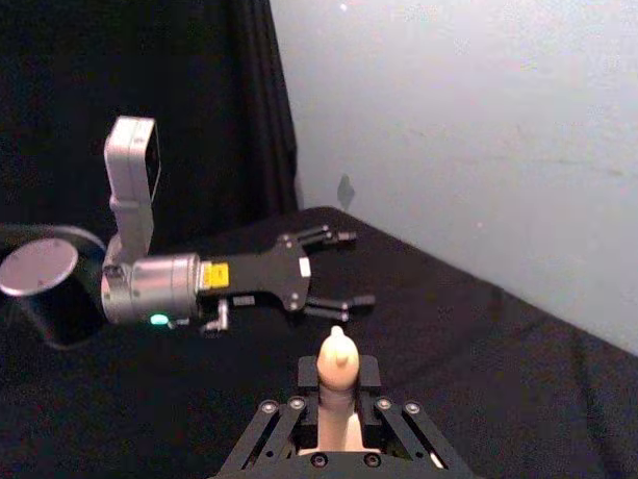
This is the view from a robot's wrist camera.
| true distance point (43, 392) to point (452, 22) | 62 centimetres |
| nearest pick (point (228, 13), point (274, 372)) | point (274, 372) |
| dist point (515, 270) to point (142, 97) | 76 centimetres |
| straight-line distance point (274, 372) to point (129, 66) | 69 centimetres |
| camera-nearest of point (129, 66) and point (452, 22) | point (452, 22) |
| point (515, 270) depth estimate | 51 centimetres |
